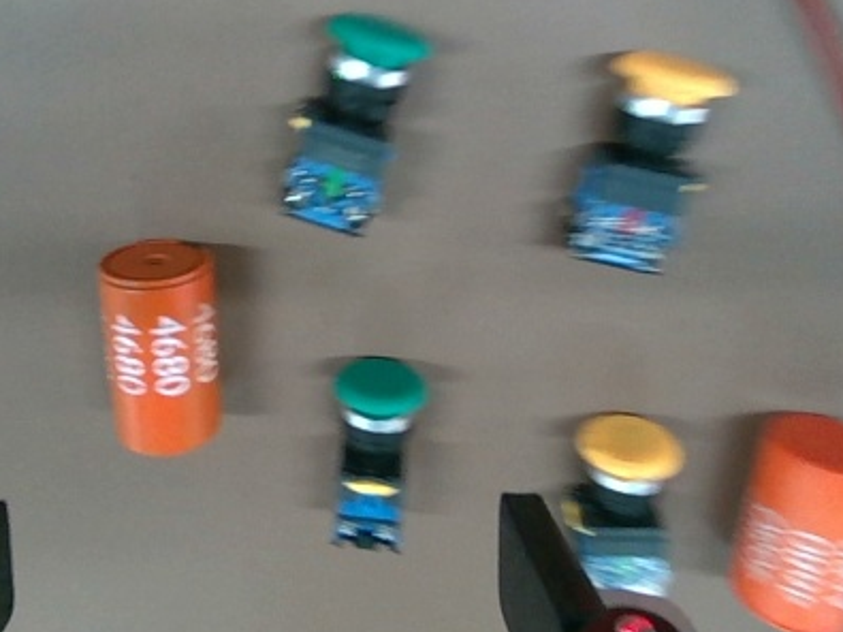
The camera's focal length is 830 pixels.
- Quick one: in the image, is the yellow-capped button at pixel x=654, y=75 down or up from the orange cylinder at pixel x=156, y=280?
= up
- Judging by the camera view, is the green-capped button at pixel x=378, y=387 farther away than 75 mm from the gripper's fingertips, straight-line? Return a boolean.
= true
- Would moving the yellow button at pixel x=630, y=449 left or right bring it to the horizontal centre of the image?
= left
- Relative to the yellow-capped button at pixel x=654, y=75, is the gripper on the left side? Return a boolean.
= true
